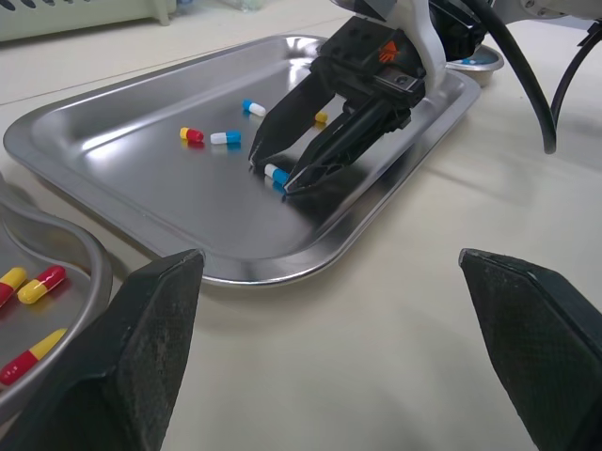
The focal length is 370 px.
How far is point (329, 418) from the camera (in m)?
0.129
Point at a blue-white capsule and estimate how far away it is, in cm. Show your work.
Position in the image: (232, 136)
Opposite edges: (210, 138), (240, 136)
Span in the image = √((240 − 210)² + (138 − 136)²) = 30 px
Real span ≈ 2.1 cm
Depth = focal length × real span ÷ span in the image = 370 × 2.1 ÷ 30 = 25.9 cm
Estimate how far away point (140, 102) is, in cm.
27.2
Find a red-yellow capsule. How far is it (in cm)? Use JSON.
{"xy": [13, 371], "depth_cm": 12.4}
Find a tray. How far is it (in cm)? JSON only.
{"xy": [107, 145], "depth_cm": 25.0}
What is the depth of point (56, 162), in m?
0.190
